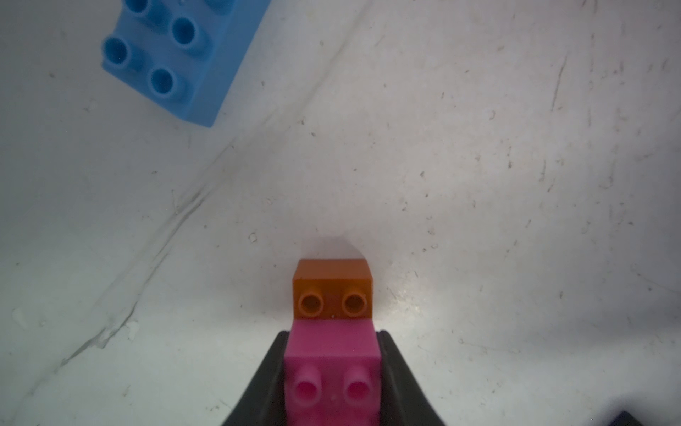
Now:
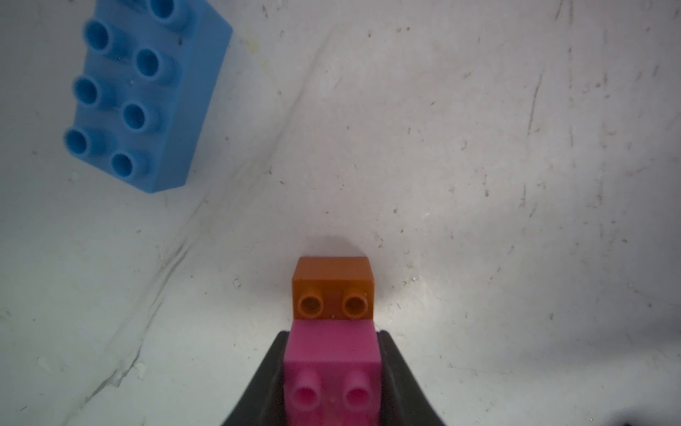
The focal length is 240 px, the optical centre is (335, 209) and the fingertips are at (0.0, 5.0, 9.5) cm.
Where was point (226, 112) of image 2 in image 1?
[264, 56]
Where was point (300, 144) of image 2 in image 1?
[336, 97]
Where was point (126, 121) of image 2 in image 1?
[174, 35]
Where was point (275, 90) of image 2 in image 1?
[318, 40]
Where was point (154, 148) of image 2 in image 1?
[195, 73]
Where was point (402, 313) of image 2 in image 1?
[419, 283]
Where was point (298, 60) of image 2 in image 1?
[344, 14]
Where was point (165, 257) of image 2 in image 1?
[179, 203]
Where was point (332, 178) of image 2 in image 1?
[364, 135]
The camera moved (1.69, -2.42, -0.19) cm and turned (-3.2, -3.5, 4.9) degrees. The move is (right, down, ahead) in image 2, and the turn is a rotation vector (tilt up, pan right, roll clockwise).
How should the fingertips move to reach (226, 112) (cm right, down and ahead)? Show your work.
Same point in image 1: (264, 56)
Lens distortion: small
Without the rotation = (264, 56) rotated by (3.2, 3.5, -4.9) degrees = (264, 46)
Parallax in y = 46 - 112 = -66 px
Pixels from centre = 46 - 209 = -163 px
Depth = (focal length * move down - pixels from centre * move ahead) / parallax = (240 * (-2.42) - (-163) * (-0.19)) / (-66) = (-580.8 - 30.97) / (-66) = -611.77 / (-66) = 9.3 cm
Right of the camera ≈ -4.2 cm
Down from the camera ≈ -3.5 cm
Offset = (right, down, depth) - fingertips = (-4.2, -3.5, 9.3) - (0.0, 5.0, 9.5) = (-4.2, -8.5, -0.2) cm
Between the fingers? no
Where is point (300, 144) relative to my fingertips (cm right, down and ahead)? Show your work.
Same point in image 1: (336, 97)
Lens distortion: small
Without the rotation = (336, 97) rotated by (3.2, 3.5, -4.9) degrees = (340, 80)
Parallax in y = 80 - 144 = -64 px
Pixels from centre = 80 - 209 = -129 px
Depth = (focal length * move down - pixels from centre * move ahead) / parallax = (240 * (-2.42) - (-129) * (-0.19)) / (-64) = (-580.8 - 24.51) / (-64) = -605.31 / (-64) = 9.5 cm
Right of the camera ≈ -1.4 cm
Down from the camera ≈ -2.4 cm
Offset = (right, down, depth) - fingertips = (-1.4, -2.4, 9.5) - (0.0, 5.0, 9.5) = (-1.4, -7.4, 0.0) cm
Between the fingers? no
